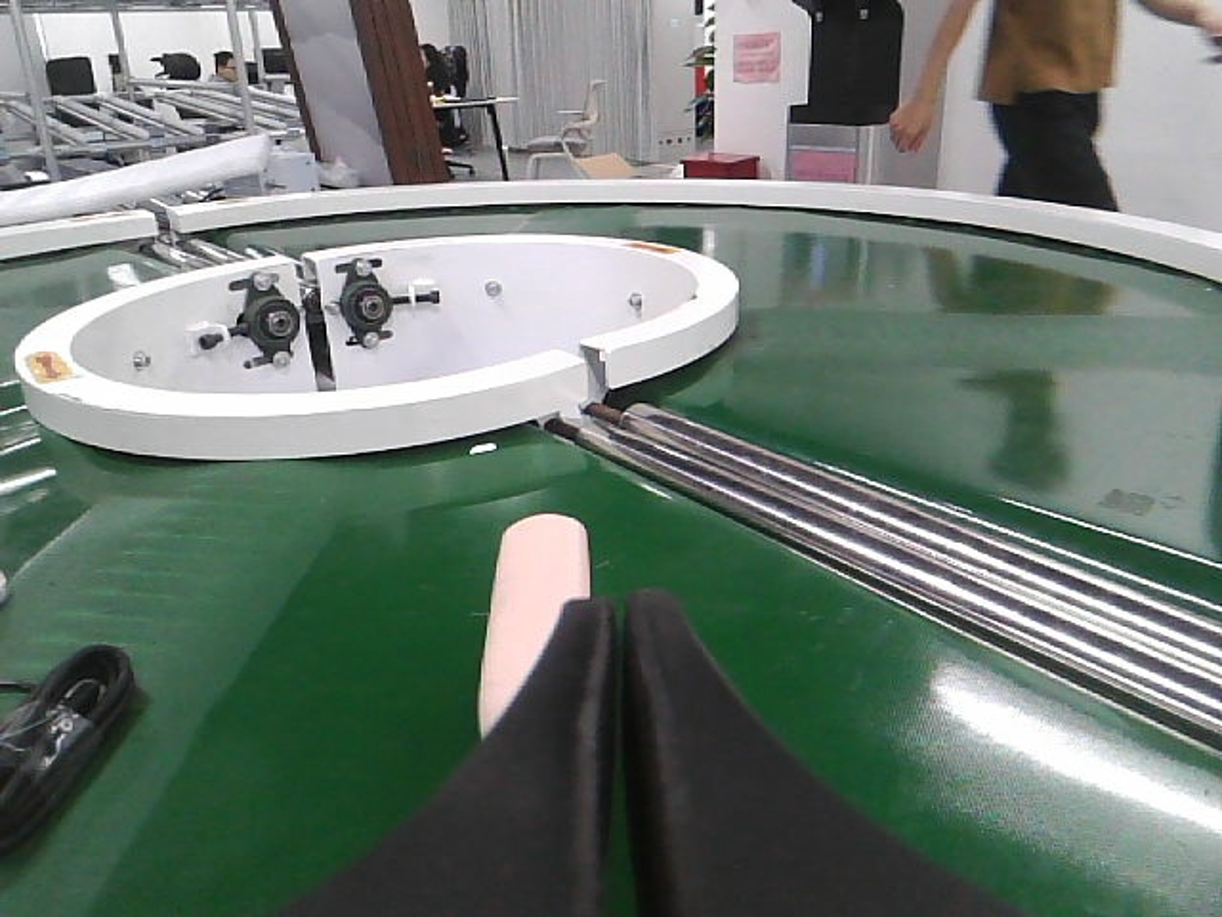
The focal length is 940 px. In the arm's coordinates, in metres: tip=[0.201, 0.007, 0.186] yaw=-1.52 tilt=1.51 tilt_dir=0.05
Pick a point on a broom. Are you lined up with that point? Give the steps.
Broom: pixel (531, 591)
Spot straight below the gripper: (614, 664)
Gap right in the image ≈ -0.031 m
Gap up in the image ≈ 0.208 m
Image right, in the arm's axes = (cos(yaw), sin(yaw)) = (cos(-1.52), sin(-1.52)) = (0.051, -0.999)
Image up, in the arm's axes = (-sin(yaw), cos(yaw)) = (0.999, 0.051)
Move = gap right * image right + gap up * image up = -0.031 * (0.051, -0.999) + 0.208 * (0.999, 0.051) = (0.206, 0.042) m
New position = tip + move = (0.201, 0.007) + (0.206, 0.042) = (0.407, 0.049) m
Distance to move = sqrt(0.206^2 + 0.042^2) = 0.210 m
Lined up (within 0.02 m)? 0.210 >= 0.02, so no
